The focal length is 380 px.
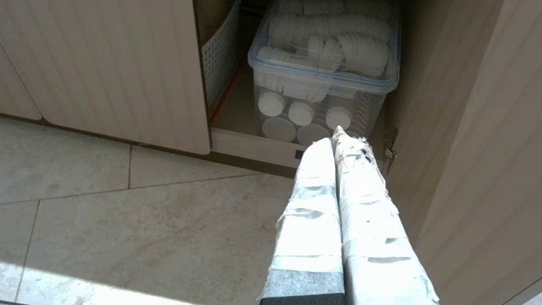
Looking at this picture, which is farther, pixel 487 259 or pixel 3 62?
pixel 3 62

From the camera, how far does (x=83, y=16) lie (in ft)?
2.307

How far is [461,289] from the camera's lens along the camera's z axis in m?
0.410

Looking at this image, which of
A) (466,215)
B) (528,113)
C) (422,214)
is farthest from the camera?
(422,214)

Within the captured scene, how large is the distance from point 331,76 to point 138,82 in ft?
1.293

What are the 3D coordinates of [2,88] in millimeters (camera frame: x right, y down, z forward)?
(-619, -147, 916)

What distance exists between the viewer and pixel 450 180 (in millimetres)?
473

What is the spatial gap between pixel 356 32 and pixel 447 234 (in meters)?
0.547

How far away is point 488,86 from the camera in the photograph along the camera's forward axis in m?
0.402

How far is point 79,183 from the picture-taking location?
91.0 cm

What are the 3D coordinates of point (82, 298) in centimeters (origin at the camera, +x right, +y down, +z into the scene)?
(-36.0, 28.0, 72.8)

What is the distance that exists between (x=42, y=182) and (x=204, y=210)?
1.266 ft

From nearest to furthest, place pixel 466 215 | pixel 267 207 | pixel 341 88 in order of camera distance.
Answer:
pixel 466 215
pixel 341 88
pixel 267 207

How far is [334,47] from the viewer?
2.645 ft

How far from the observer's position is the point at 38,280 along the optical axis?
2.460ft

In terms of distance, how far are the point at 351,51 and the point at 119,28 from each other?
1.518 feet

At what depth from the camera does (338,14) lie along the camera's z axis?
2.975 ft

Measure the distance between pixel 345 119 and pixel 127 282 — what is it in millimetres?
555

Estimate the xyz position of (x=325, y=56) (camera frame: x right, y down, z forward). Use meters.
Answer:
(0.118, -0.204, 0.798)

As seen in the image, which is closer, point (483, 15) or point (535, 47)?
point (535, 47)

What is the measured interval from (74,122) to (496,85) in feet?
2.996

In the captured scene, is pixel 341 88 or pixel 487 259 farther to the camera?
pixel 341 88

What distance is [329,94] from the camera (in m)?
0.755
